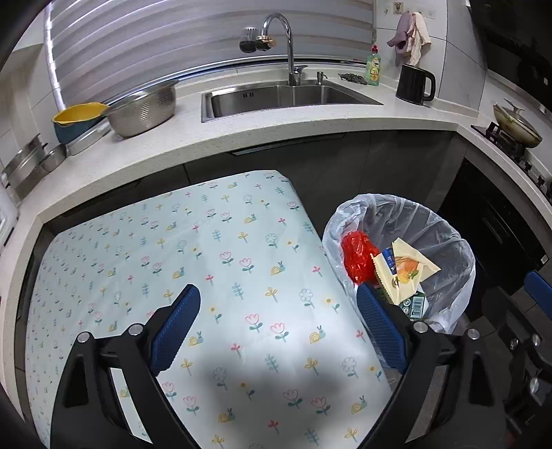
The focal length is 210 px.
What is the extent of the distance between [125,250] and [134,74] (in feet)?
2.800

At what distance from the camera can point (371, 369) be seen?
171 mm

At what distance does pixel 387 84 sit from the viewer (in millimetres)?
835

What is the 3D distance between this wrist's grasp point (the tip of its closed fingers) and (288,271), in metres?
0.135

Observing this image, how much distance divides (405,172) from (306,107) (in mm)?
473

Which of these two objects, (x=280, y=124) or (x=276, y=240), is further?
(x=280, y=124)

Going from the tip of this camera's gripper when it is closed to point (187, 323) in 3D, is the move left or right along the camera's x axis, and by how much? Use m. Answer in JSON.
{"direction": "left", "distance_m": 0.046}

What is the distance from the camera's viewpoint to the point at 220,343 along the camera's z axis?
0.203 m

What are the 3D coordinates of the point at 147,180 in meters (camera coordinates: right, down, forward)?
(-0.291, -0.099, 0.409)

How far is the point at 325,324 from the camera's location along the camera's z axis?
0.698 ft

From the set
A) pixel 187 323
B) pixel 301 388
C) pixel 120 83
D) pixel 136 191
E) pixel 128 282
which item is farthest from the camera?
pixel 120 83

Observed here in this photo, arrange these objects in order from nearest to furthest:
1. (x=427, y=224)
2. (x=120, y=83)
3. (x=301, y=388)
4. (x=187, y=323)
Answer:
(x=187, y=323), (x=301, y=388), (x=427, y=224), (x=120, y=83)

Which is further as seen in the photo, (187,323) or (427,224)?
(427,224)

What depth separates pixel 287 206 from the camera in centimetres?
34.2

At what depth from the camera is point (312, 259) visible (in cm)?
27.1

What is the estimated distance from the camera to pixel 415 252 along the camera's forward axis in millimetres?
290

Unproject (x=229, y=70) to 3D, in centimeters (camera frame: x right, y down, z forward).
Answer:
(-21.1, -68.3, 74.7)

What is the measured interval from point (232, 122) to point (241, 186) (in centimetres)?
17.8

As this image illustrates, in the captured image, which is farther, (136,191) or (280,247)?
(136,191)

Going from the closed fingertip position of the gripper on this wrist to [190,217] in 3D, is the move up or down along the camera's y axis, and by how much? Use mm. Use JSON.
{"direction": "up", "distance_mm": 47}

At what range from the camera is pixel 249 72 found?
0.764 m

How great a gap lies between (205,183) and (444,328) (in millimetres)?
469

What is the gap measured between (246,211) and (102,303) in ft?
0.942

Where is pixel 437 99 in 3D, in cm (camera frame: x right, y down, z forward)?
(69.9, -54.0, 60.3)

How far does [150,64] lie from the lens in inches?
23.74

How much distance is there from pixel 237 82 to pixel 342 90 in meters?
0.452

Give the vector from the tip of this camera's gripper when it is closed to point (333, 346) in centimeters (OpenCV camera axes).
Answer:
(6.1, 9.6, 6.4)
